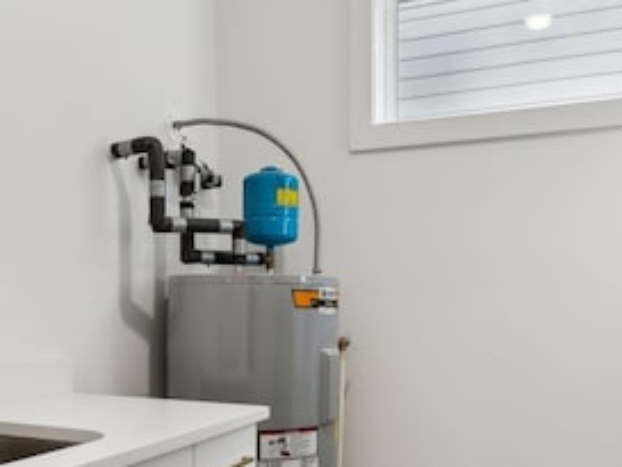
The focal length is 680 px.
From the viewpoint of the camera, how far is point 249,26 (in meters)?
2.83

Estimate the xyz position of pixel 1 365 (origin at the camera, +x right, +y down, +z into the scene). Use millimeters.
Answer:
(-760, 325, 1603)

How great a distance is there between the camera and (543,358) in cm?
230

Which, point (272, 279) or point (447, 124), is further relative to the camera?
point (447, 124)

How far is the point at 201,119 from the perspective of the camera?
8.27 ft

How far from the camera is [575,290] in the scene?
2299 mm

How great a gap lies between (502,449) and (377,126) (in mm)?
1231

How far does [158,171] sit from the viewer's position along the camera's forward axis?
2.11 m

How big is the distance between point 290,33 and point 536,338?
1.48m

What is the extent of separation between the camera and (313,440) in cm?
203

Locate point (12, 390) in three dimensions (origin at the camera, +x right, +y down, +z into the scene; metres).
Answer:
(-0.75, 0.39, 1.63)

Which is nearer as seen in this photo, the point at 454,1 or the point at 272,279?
the point at 272,279

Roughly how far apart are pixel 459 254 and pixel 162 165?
1067 millimetres

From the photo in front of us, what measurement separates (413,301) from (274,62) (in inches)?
43.0

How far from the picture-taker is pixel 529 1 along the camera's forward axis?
2.62 meters

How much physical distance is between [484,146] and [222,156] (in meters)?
1.01

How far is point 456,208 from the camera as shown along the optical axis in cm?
246

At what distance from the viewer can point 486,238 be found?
241 centimetres

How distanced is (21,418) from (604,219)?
6.11 feet

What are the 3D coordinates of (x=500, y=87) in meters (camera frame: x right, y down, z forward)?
(0.68, -0.52, 2.61)

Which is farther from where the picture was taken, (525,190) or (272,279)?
(525,190)
